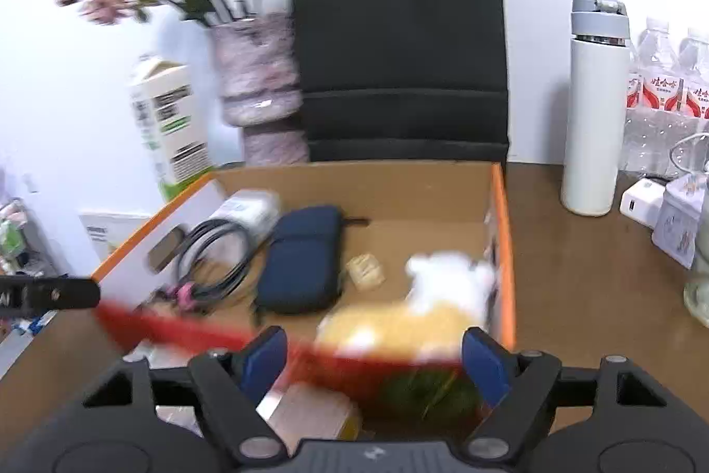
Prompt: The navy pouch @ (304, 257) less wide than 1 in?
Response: no

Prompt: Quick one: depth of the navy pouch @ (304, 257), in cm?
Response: Around 32.0 cm.

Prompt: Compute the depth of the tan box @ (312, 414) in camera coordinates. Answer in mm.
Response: Depth: 197 mm.

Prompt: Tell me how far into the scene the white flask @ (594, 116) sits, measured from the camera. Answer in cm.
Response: It's about 32.2 cm away.

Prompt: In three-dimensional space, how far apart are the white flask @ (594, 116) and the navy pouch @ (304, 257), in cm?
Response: Estimated: 30.4 cm.

